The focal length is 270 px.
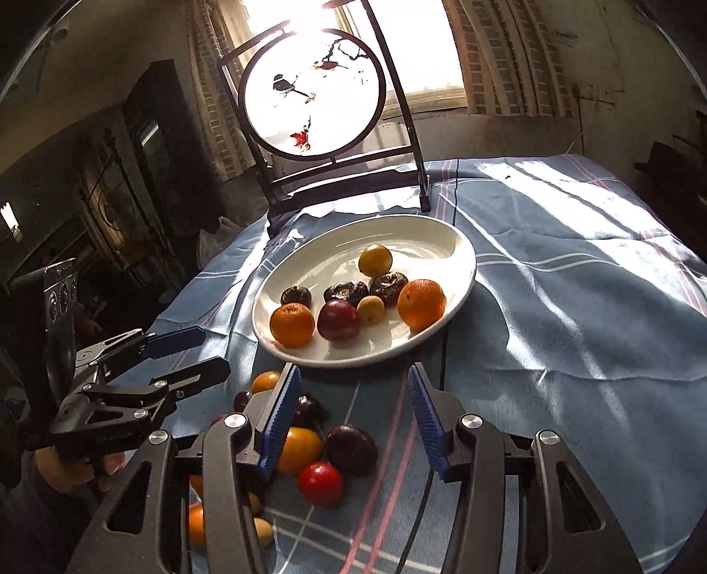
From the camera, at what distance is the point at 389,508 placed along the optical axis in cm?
13.3

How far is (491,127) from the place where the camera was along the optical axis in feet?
2.679

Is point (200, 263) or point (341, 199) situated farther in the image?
point (200, 263)

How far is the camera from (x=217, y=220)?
1.526 metres

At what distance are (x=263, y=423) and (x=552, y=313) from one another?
0.247m

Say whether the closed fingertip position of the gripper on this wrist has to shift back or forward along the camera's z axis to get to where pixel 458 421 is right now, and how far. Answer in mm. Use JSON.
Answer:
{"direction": "back", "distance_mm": 54}

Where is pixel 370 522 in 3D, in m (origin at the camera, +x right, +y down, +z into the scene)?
(0.009, 0.140, 0.129)

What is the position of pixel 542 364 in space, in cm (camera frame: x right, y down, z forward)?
(14.5, 5.0, 17.1)

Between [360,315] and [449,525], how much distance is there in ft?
0.629

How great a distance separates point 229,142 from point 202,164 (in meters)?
0.472

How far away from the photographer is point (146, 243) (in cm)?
187.7

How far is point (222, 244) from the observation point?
1.284 meters

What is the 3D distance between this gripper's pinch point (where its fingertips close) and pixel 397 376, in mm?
99

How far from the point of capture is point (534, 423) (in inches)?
5.60

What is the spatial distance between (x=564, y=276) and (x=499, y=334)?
0.382 ft

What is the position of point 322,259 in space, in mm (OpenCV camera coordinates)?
(-47, -59, 386)

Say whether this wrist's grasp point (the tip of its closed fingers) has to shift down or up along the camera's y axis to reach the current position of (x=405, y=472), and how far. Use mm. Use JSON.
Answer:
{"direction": "down", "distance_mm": 77}

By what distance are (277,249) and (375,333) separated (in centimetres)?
28.4

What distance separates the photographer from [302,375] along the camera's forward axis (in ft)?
0.812

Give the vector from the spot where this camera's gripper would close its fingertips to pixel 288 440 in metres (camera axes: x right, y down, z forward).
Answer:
(-0.047, 0.058, 0.034)

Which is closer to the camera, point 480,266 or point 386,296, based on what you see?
point 386,296

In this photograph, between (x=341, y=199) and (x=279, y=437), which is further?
(x=341, y=199)

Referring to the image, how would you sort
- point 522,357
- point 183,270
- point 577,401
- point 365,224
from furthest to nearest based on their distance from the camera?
point 183,270 → point 365,224 → point 522,357 → point 577,401

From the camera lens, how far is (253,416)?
0.259ft

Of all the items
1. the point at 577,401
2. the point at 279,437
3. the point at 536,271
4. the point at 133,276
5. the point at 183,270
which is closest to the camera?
the point at 279,437

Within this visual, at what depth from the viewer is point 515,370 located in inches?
7.03

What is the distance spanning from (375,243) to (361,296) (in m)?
0.128
